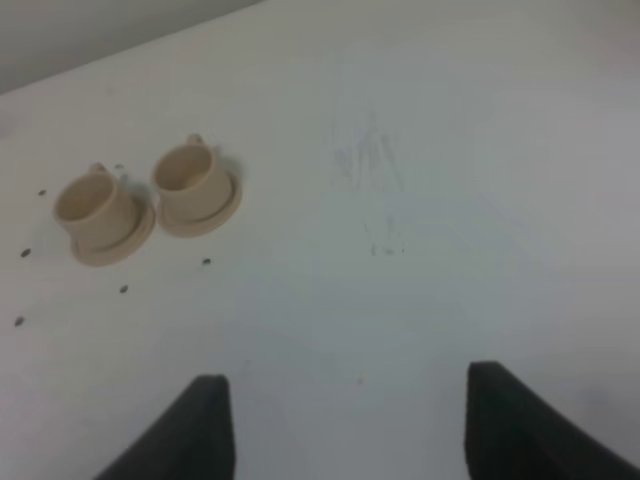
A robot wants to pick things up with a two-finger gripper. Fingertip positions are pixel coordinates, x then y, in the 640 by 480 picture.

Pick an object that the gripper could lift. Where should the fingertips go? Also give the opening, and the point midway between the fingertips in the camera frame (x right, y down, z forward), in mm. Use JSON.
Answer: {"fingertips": [[149, 202], [233, 170]], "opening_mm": 78, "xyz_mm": [-115, -48, 536]}

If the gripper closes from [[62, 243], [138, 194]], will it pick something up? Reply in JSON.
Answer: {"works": true}

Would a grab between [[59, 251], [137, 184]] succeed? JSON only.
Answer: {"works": true}

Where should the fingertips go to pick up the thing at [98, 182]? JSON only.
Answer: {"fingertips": [[57, 243], [140, 190]]}

